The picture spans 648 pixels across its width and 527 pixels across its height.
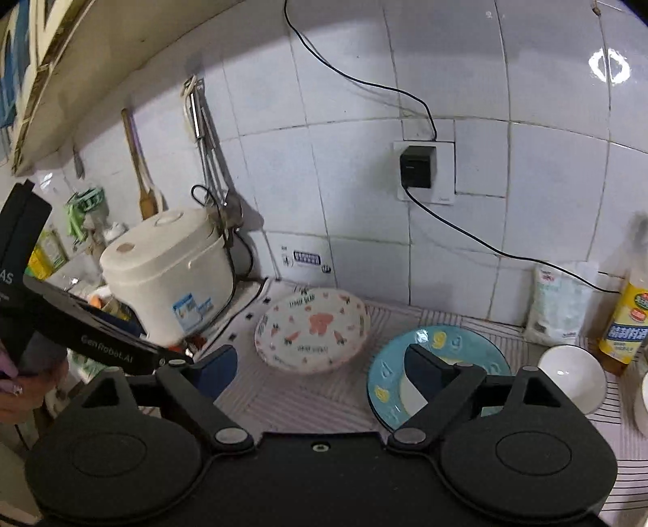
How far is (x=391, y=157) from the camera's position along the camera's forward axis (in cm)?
43.5

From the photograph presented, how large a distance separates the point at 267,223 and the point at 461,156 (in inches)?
16.10

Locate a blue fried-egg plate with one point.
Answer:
(436, 345)

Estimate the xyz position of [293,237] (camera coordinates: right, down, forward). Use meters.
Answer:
(-0.050, -0.093, 0.616)

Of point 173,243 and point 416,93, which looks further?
point 173,243

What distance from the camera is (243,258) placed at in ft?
2.282

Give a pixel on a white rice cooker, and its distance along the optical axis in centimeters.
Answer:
(170, 276), 51.2 centimeters

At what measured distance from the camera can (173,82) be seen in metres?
0.499

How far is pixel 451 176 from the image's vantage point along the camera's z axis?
0.405m

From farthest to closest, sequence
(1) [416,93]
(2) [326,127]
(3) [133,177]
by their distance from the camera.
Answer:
(3) [133,177] > (2) [326,127] > (1) [416,93]

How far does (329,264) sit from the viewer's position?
24.02 inches

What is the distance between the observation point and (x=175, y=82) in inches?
19.63

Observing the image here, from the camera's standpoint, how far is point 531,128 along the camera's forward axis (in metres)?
0.298

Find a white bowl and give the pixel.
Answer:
(571,374)

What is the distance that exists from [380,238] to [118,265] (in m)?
0.487

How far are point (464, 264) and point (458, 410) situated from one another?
47.5cm

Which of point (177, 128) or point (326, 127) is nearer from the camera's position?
point (326, 127)

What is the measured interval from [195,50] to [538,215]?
698 millimetres

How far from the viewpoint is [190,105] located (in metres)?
0.487

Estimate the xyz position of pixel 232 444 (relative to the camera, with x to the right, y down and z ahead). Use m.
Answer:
(-0.017, 0.033, 0.053)
